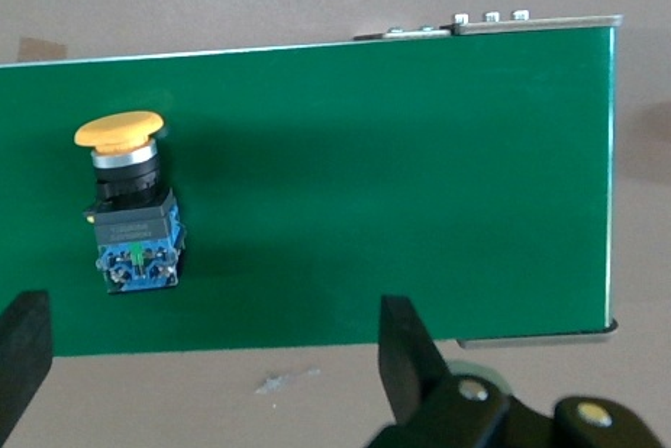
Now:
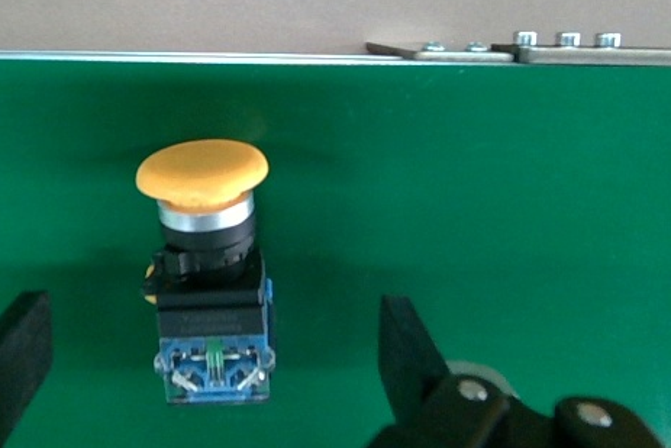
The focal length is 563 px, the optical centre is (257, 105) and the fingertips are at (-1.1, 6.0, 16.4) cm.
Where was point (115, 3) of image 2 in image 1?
[164, 22]
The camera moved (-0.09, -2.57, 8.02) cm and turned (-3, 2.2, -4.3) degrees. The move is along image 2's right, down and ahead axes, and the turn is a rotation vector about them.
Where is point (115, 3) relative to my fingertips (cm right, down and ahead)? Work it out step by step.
Same point in image 1: (164, 22)
Lens distortion: small
Corrected for the turn = (164, 22) rotated by (3, -2.2, 4.3) degrees = (148, -17)
Parallax in x = 148 - 115 = 33 px
Pixels from centre = 148 - 257 = -109 px
Depth = (focal length · move right - pixels from centre · move ahead) / parallax = (563 · (-0.09) - (-109) · 8.02) / 33 = (-50.67 - (-874.18)) / 33 = 823.51 / 33 = 25.0 cm
Right of the camera = (x - centre x) · depth / focal length = (115 - 257) · 25.0 / 563 = -6.3 cm
Down from the camera = (y - centre y) · depth / focal length = (3 - 105) · 25.0 / 563 = -4.5 cm
From the fingertips = (right, down, depth) - fingertips = (-6.3, -4.5, 25.0) - (-1.1, 6.0, 16.4) = (-5.2, -10.5, 8.6) cm
Between the fingers? no
